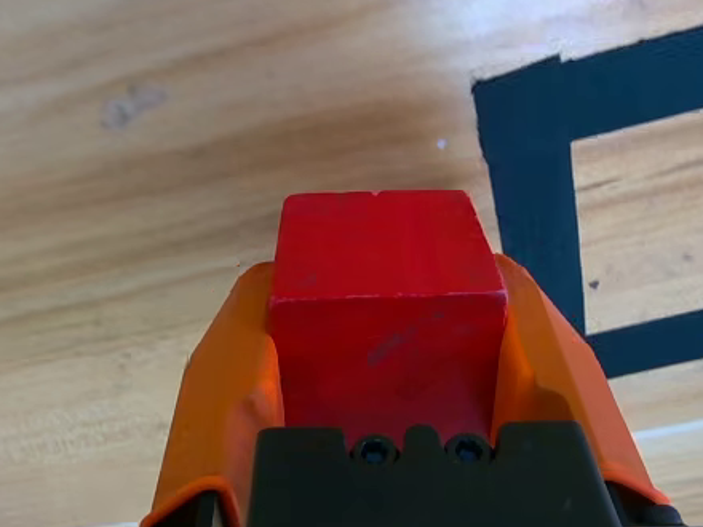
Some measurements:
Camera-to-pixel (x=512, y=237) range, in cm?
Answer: Its depth is about 16.5 centimetres.
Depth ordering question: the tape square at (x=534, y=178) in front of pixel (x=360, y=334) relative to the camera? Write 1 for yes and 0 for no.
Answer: 0
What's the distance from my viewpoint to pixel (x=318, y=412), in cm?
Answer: The depth is 11.8 centimetres.
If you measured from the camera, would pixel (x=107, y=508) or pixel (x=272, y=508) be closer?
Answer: The nearer one is pixel (x=272, y=508).
